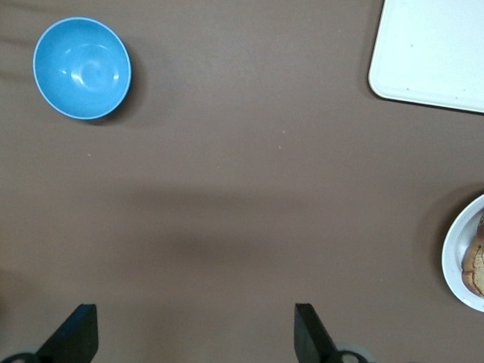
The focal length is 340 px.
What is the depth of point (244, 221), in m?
0.550
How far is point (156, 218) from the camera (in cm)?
55.0
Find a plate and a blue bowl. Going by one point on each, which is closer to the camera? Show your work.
Plate: pixel (461, 232), depth: about 54.2 cm
Blue bowl: pixel (81, 63), depth: about 49.1 cm
Compare the depths: 49.1 < 54.2
Closer to the camera: blue bowl
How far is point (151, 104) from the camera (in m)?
0.515
